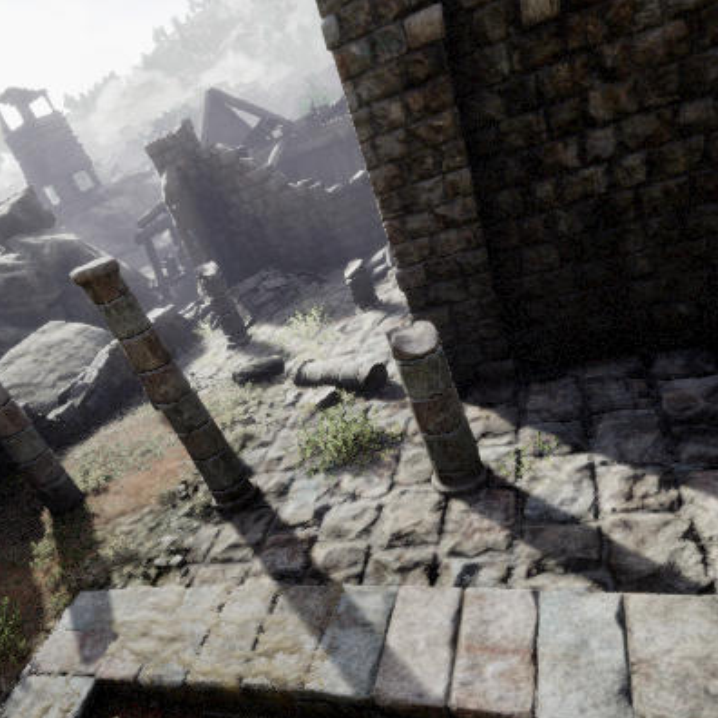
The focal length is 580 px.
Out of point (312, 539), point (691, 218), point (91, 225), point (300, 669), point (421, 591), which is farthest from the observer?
point (91, 225)

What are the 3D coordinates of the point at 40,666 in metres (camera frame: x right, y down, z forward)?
(-3.90, 3.76, 6.39)

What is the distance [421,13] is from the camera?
7211 mm

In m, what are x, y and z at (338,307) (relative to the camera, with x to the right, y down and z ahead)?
(-0.62, -1.28, 15.71)

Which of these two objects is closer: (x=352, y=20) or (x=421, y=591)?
(x=421, y=591)

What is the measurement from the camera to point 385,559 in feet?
21.5

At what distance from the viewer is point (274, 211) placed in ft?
64.4

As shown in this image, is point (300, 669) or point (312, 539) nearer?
point (300, 669)

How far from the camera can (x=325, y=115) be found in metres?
24.5

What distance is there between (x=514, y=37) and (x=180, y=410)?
240 inches

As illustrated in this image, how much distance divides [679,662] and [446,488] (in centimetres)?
330

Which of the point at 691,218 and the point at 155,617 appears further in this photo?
the point at 691,218

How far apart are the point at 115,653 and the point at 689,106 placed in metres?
9.10

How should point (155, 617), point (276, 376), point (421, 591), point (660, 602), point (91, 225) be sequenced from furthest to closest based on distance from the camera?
point (91, 225), point (276, 376), point (155, 617), point (421, 591), point (660, 602)

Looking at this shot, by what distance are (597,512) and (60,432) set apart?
455 inches

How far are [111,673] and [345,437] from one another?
4.30m

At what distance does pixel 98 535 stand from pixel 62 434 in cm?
532

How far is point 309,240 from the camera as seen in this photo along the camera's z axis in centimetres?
1982

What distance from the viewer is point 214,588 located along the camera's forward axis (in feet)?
21.1

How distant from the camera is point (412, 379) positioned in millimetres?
6572

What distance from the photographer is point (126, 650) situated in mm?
6085

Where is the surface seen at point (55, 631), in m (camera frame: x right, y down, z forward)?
(-3.93, 3.53, 6.82)

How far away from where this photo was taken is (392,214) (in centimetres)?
849
